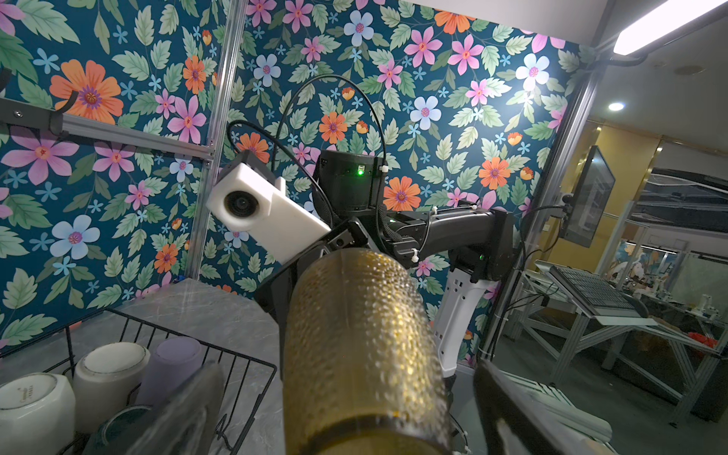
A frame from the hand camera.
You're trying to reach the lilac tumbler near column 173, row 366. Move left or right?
Compared with the jaws, the lilac tumbler near column 173, row 366 is off to the left.
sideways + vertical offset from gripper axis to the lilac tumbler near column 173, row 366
The sideways and vertical offset from the gripper's axis to the lilac tumbler near column 173, row 366 is 244 mm to the left and 226 mm down.
